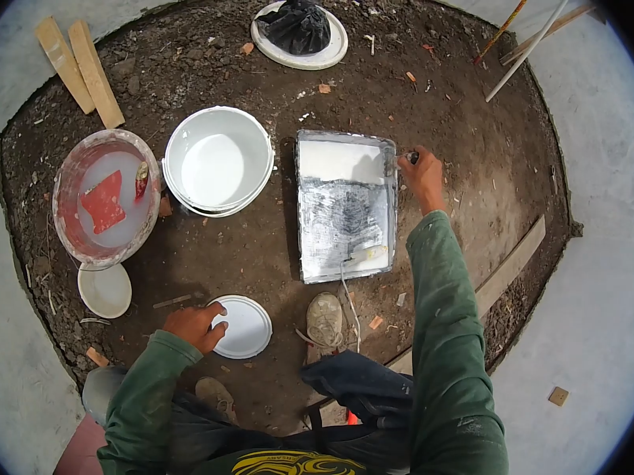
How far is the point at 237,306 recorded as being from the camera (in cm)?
54.4

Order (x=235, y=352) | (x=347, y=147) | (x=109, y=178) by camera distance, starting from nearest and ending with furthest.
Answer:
1. (x=109, y=178)
2. (x=235, y=352)
3. (x=347, y=147)

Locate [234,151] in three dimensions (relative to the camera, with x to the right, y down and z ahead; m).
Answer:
(-0.177, -0.187, 0.486)

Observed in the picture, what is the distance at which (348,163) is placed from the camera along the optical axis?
615 mm

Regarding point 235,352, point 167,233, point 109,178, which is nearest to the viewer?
point 109,178

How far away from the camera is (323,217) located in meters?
0.586

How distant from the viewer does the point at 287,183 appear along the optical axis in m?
0.586

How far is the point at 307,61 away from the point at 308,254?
21.55 inches

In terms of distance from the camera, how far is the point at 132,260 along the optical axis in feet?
1.537

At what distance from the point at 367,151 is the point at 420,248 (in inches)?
13.64

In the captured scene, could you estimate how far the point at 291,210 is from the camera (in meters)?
0.586

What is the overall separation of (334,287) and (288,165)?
1.113ft

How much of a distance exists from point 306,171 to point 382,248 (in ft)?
0.923

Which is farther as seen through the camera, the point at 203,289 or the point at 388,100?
the point at 388,100

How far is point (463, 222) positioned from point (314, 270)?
635 millimetres

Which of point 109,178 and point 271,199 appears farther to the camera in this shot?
point 271,199

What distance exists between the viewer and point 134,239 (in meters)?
0.341

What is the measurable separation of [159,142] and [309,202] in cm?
40.6

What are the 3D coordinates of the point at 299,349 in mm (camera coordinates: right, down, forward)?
(-46, 318, 640)

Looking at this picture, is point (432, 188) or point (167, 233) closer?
point (432, 188)

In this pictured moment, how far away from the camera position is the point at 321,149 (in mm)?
587

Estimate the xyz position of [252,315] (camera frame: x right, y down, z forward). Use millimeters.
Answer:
(-154, 188, 555)

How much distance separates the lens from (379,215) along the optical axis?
64.4cm
